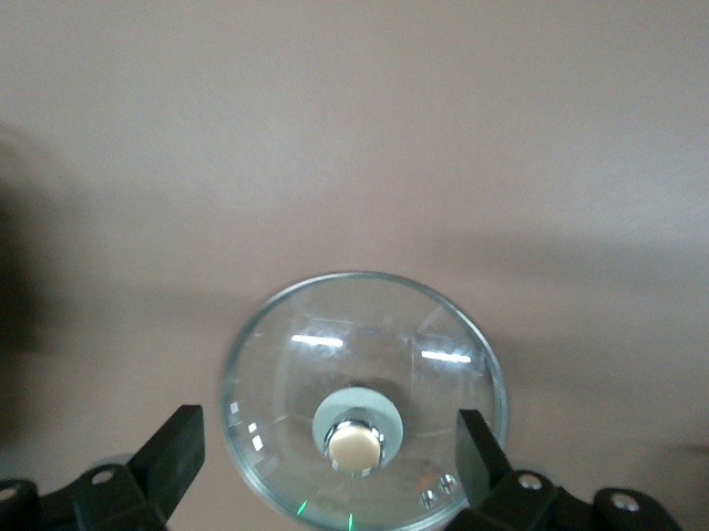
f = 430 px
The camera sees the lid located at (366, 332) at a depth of 35.1 cm.
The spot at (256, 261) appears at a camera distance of 35.0 cm.
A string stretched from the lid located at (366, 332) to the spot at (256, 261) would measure 10.6 cm.
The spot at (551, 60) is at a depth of 30.7 cm.
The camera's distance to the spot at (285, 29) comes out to 31.9 cm.
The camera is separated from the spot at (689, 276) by 32.3 cm.
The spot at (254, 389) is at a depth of 36.7 cm.
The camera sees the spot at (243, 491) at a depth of 38.5 cm.
